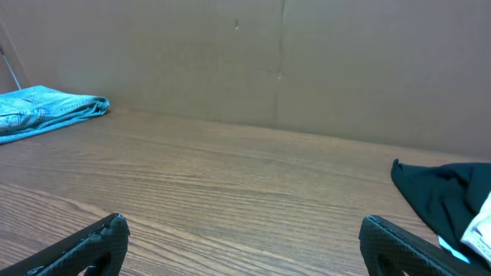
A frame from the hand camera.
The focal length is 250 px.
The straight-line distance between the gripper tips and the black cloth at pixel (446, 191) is 44.3 centimetres.
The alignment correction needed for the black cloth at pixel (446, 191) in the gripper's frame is 32.2 centimetres to the right and 17.1 centimetres down.
